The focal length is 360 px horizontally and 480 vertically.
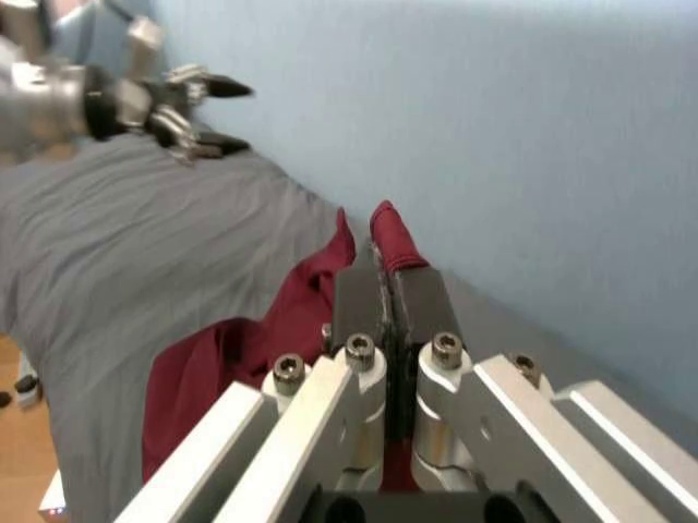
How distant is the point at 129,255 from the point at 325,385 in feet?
2.17

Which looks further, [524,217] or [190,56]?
[190,56]

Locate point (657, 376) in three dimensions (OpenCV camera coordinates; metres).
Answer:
(0.429, 0.115, 0.480)

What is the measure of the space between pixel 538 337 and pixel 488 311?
79mm

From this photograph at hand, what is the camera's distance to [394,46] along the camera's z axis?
2.108 ft

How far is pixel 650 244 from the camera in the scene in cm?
45.4

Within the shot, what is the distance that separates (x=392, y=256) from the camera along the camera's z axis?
0.12m

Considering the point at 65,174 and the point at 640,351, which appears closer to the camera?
the point at 640,351

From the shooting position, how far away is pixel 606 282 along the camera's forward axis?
497mm

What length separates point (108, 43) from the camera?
1167 mm

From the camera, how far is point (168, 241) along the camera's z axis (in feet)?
2.12

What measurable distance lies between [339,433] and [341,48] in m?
0.74

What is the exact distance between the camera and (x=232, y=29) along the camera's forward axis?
95.9 cm

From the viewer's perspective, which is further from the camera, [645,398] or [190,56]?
[190,56]

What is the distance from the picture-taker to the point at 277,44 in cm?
84.8

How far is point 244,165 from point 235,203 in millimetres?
175

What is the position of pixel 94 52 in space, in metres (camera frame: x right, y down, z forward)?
(-0.821, -0.520, 1.144)

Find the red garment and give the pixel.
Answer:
(384, 232)
